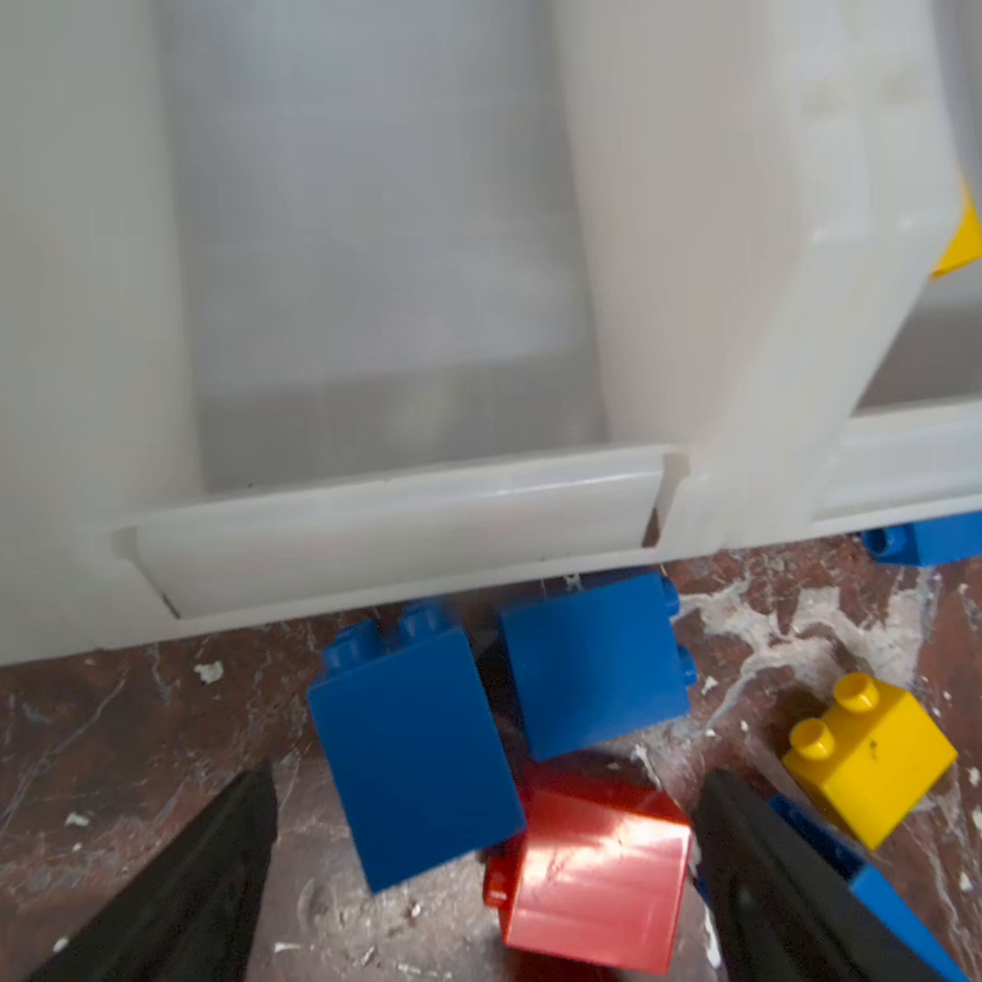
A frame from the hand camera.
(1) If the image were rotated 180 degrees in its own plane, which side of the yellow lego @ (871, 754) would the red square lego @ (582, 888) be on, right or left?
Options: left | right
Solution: right
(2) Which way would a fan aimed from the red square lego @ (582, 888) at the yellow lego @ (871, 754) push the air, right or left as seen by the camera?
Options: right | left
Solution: right
